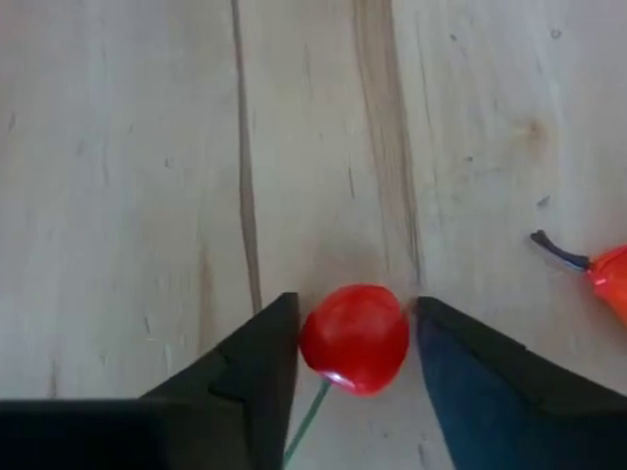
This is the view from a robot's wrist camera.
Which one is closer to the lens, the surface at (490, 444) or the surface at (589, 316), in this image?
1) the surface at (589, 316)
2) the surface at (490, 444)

2

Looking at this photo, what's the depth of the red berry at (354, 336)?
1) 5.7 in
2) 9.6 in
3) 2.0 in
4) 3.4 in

4

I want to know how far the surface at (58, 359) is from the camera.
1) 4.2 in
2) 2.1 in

1

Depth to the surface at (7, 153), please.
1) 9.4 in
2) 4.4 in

2

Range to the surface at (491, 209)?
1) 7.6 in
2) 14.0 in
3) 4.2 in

3

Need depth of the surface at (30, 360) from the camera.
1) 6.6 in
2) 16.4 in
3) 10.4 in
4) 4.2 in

4

